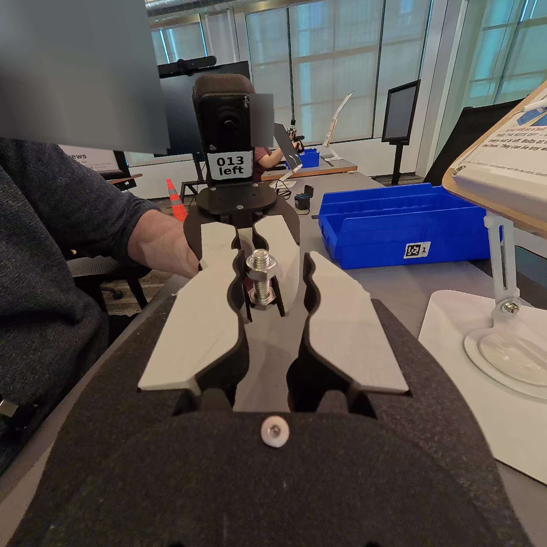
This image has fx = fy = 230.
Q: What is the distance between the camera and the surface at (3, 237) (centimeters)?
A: Roughly 23.1 centimeters from the viewpoint.
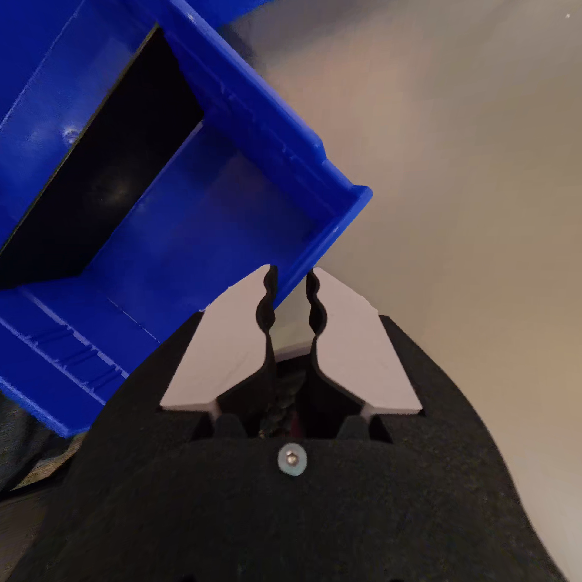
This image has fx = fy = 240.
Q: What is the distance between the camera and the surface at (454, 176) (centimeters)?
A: Roughly 20.9 centimeters from the viewpoint.
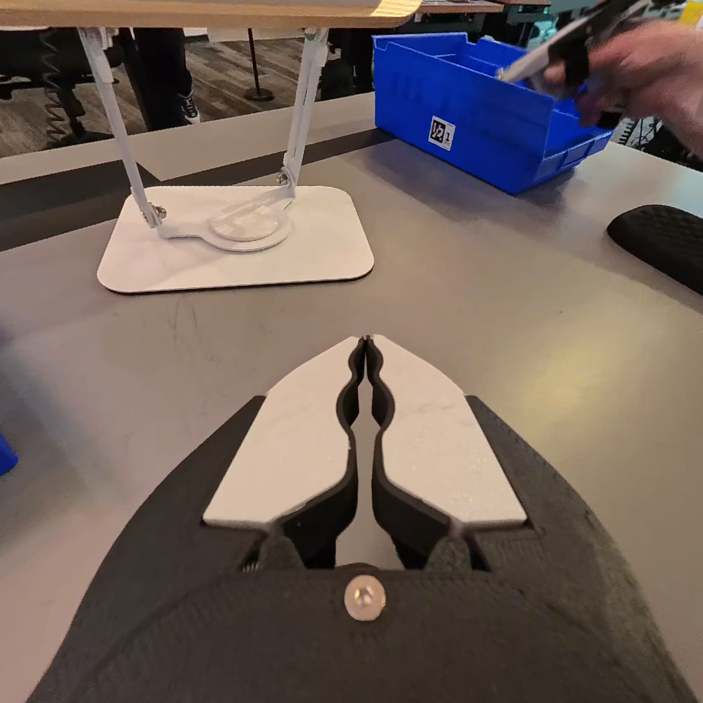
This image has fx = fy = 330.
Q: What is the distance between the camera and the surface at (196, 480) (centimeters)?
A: Roughly 7.1 centimeters from the viewpoint.
